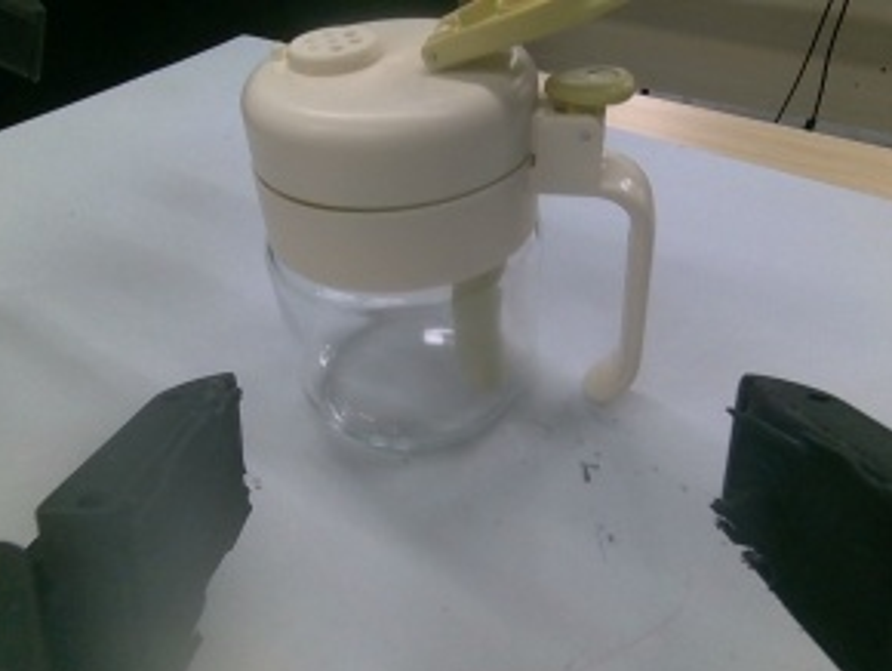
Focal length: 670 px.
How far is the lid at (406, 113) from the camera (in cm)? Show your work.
True size ≈ 6.9 cm
Edge pixels: (244, 113), (530, 113)
Size in pixels = 530 − 244 = 286 px
Distance = focal length × true size ÷ size in pixels = 670 × 6.9 ÷ 286 = 16.2 cm
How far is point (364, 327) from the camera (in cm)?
18.4
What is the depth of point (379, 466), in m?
0.220
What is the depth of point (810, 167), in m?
0.382
